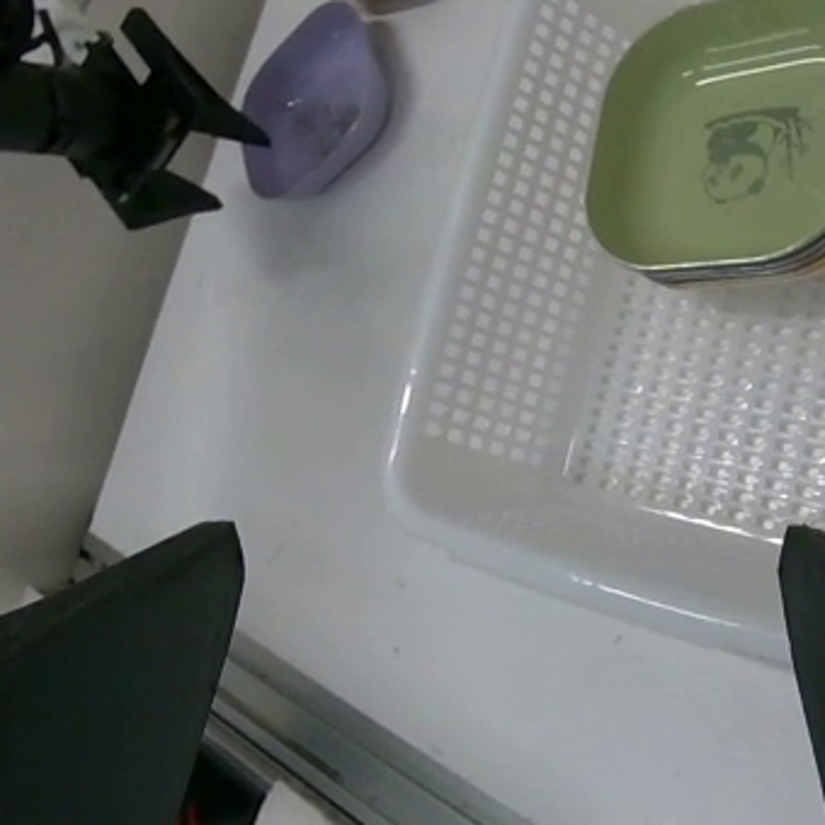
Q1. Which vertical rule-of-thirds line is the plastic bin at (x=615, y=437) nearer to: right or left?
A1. right

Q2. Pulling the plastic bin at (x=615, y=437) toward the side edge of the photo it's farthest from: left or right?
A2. left

